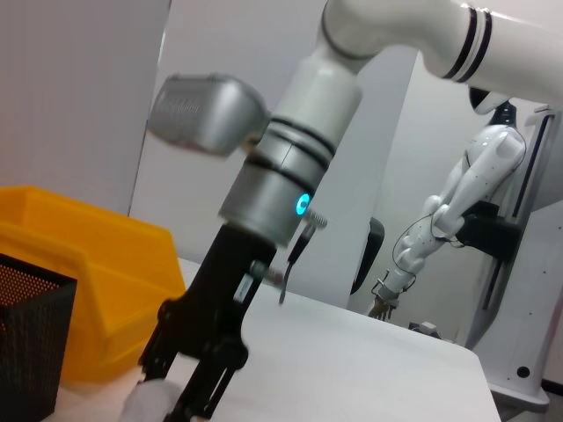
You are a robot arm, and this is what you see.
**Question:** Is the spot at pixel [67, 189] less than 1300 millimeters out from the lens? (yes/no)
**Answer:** Yes

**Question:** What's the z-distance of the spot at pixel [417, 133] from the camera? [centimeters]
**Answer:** Around 247.8 centimeters

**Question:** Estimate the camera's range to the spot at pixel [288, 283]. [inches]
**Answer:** Around 35.4 inches

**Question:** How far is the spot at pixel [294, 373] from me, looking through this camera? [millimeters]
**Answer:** Around 582 millimeters

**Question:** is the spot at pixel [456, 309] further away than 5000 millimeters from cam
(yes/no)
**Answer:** No

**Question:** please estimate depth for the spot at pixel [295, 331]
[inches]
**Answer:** Around 27.5 inches

